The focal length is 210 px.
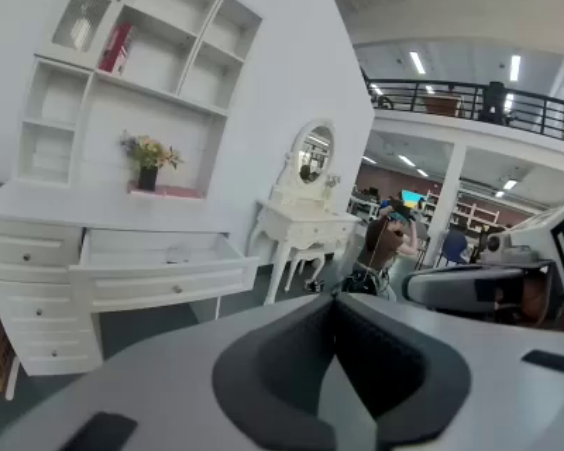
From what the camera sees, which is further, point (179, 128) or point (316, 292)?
point (316, 292)

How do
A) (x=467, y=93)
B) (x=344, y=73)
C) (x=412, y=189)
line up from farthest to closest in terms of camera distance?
(x=412, y=189) > (x=467, y=93) > (x=344, y=73)

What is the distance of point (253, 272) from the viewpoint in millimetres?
846

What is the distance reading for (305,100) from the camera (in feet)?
5.322

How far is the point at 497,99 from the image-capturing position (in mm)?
2194

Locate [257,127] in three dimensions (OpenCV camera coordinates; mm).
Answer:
(-203, -714, 1488)

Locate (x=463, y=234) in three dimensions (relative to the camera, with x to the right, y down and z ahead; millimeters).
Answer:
(2986, 252, 2758)

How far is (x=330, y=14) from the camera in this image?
133.4cm

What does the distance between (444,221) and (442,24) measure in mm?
4455

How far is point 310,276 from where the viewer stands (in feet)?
7.302

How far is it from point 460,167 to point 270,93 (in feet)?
11.444

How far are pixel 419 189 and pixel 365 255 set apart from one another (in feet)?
17.358

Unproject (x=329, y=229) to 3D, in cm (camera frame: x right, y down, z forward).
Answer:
(39.0, 3.4, 175.3)

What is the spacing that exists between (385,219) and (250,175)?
1193 mm

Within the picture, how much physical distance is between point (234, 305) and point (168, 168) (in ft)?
3.534

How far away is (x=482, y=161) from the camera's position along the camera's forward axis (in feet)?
9.734

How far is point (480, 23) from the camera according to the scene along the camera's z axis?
191.2cm

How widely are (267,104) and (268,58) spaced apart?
0.346 meters

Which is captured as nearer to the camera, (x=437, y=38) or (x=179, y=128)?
(x=179, y=128)

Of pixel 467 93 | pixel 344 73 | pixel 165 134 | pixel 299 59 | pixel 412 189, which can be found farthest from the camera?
pixel 412 189

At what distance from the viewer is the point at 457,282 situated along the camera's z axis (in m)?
0.133

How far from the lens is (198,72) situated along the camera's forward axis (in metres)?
1.082

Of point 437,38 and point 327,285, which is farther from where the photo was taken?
point 437,38
